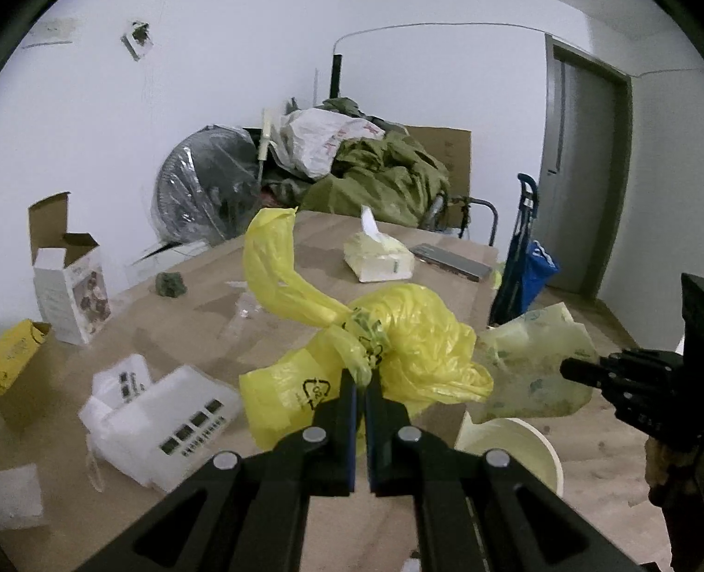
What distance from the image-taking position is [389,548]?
13.1 centimetres

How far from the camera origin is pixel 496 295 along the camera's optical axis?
1.41 metres

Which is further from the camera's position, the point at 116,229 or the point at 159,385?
the point at 116,229

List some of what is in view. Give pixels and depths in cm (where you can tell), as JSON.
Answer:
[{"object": "opened white carton", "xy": [74, 289]}, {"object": "small yellow box", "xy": [14, 353]}, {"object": "white plastic package", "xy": [173, 419], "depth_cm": 17.8}, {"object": "crumpled yellow plastic bag", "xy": [419, 353], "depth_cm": 13.0}]

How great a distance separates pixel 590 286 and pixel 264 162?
2.81m

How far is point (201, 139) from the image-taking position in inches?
27.17

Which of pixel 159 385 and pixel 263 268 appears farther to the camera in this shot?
pixel 159 385

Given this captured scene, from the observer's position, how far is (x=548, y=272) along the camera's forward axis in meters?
1.15

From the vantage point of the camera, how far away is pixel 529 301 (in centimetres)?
125.2

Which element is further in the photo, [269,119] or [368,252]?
[269,119]

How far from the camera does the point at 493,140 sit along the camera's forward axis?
5.387 ft

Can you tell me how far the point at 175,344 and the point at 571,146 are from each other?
9.010 feet

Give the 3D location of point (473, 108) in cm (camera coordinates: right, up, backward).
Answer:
(83.5, 125.1, -157.8)

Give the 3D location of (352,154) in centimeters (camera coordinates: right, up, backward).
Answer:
(-0.1, 48.1, -96.6)

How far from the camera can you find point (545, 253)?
124.5 centimetres

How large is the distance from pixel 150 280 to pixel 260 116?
3.285ft

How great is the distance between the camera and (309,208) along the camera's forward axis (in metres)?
0.90

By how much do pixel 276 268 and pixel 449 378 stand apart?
0.11 metres
